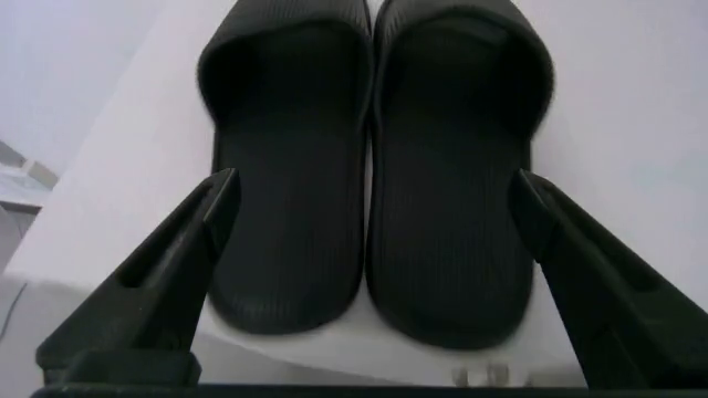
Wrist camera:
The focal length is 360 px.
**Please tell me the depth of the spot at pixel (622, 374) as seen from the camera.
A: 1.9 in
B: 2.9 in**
B

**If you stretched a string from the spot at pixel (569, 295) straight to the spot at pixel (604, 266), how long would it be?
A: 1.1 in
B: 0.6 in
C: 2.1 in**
B

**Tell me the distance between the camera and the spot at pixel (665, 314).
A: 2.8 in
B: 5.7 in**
A

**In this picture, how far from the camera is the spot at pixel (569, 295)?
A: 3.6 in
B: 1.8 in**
A

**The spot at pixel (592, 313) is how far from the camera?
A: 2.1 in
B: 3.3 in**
B

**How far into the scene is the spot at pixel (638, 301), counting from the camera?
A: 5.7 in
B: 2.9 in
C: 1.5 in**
B

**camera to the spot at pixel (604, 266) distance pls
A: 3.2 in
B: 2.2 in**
A

